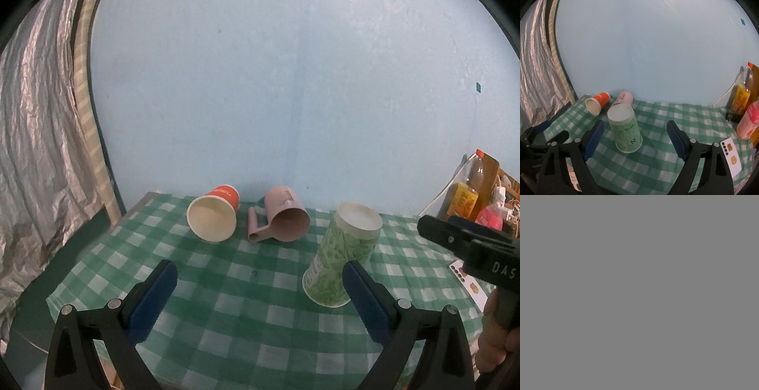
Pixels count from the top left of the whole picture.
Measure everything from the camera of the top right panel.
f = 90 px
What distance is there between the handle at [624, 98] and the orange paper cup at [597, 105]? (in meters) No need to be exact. 0.11 m
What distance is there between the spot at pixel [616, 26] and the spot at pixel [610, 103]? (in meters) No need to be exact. 0.37 m
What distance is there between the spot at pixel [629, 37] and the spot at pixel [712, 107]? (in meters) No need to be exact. 0.49 m
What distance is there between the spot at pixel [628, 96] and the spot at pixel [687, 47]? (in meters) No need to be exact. 0.31 m
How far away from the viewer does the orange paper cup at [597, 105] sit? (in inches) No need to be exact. 14 in
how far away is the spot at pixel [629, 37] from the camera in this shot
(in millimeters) 310 mm
